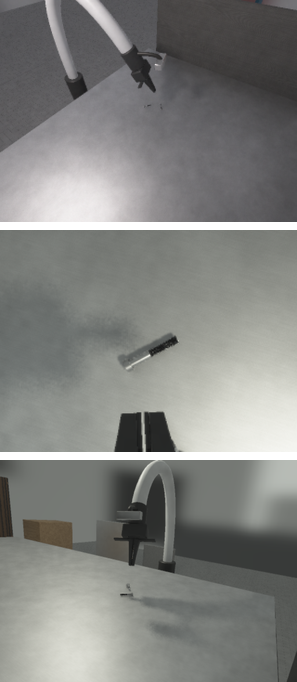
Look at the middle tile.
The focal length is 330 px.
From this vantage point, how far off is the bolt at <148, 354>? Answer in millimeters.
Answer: It's 216 mm away.
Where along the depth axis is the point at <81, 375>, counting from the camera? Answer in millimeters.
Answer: Somewhere near 224 mm.
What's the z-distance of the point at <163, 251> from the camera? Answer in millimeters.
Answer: I'd estimate 229 mm.
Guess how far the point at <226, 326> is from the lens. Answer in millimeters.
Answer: Somewhere near 223 mm.
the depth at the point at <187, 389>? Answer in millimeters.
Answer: Approximately 220 mm.
